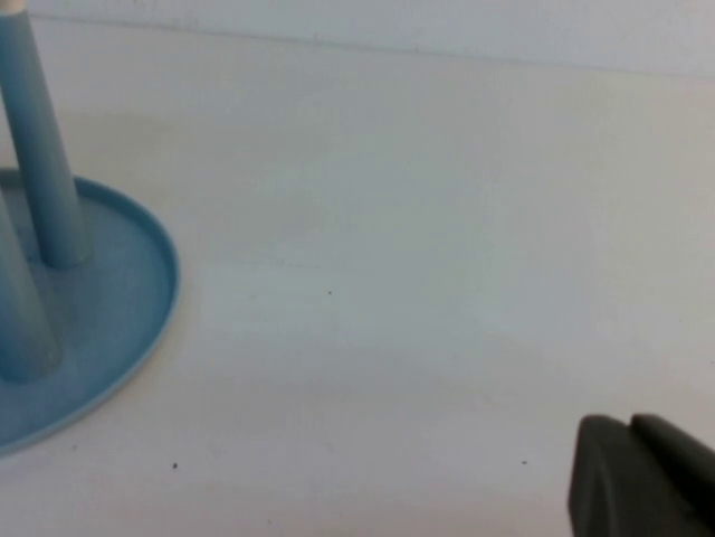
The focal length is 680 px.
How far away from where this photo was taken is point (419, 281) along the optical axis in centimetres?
36.0

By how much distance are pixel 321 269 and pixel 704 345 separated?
19.9 cm

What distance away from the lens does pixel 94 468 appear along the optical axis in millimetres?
262

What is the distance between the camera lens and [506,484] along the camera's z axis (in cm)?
27.5

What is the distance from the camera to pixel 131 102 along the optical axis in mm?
468

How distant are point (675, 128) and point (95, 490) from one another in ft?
1.538

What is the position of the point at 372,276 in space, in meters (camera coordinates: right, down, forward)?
(0.009, -0.003, 0.359)

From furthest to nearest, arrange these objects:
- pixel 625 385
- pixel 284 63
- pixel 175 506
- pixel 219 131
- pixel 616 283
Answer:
pixel 284 63
pixel 219 131
pixel 616 283
pixel 625 385
pixel 175 506

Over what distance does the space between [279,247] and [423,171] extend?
123 mm

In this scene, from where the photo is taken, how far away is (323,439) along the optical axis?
282 millimetres

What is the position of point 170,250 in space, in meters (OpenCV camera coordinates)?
(-0.094, -0.017, 0.345)

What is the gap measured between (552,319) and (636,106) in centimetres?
27.2

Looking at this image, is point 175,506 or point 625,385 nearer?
point 175,506

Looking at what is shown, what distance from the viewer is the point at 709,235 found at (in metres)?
0.417

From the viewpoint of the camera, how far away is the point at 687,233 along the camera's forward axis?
1.363 feet

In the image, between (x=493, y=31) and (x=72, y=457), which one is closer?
(x=72, y=457)

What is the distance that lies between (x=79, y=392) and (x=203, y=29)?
1.239 feet

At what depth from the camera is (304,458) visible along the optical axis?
0.274 m

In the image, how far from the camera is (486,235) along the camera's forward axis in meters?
0.396

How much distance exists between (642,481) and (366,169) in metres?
0.359

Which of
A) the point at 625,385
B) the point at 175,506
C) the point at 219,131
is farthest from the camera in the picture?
the point at 219,131

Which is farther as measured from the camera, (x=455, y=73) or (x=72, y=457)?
(x=455, y=73)

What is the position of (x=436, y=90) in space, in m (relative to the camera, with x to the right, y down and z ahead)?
(0.063, -0.149, 0.526)
